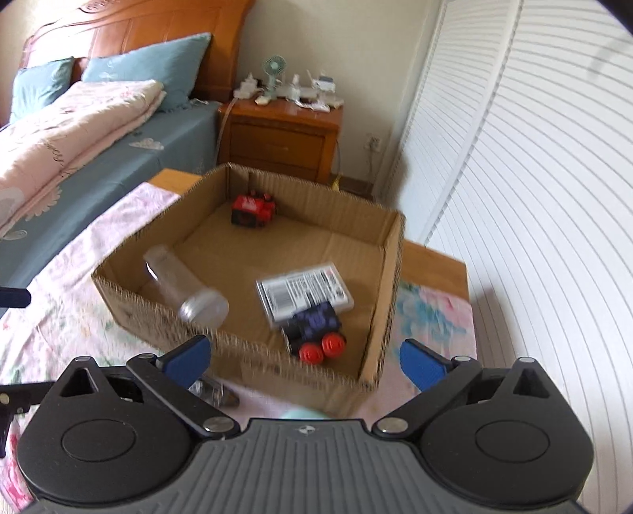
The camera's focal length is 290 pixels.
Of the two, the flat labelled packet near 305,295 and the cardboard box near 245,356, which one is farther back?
the flat labelled packet
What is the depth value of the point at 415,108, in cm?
114.8 cm
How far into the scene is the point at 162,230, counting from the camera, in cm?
29.5 cm
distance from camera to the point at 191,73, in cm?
93.6 cm
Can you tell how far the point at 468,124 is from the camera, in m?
0.618 m
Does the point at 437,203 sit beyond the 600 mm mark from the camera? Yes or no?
yes
